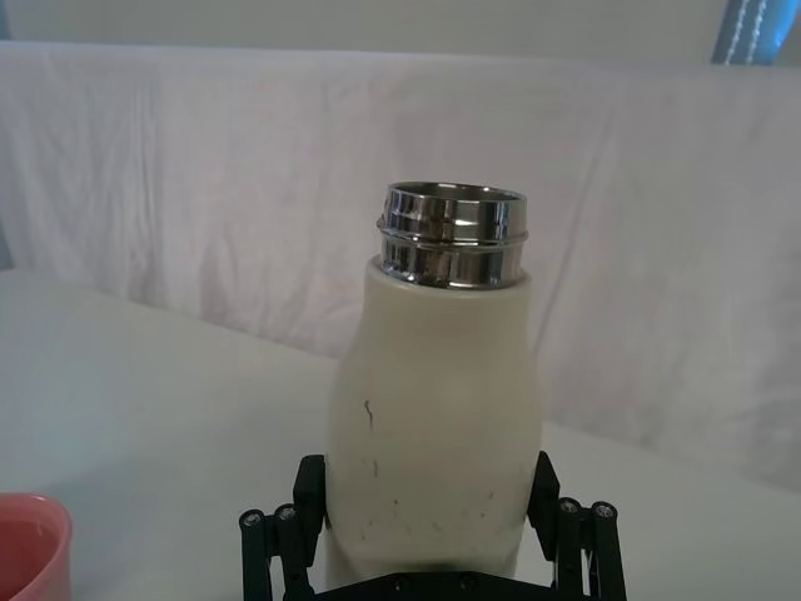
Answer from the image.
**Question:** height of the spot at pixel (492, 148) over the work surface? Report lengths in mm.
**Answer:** about 222 millimetres

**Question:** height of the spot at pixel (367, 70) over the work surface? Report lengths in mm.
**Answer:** about 284 millimetres

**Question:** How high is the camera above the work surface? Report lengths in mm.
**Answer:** about 241 millimetres

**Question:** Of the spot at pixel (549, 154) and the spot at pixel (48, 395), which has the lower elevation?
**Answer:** the spot at pixel (48, 395)

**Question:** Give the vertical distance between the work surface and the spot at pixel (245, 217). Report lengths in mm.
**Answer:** about 118 millimetres

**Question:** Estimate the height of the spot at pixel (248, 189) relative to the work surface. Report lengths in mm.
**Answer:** about 151 millimetres

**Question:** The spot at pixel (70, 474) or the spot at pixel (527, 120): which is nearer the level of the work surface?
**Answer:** the spot at pixel (70, 474)

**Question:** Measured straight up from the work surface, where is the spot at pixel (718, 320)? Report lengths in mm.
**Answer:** about 101 millimetres

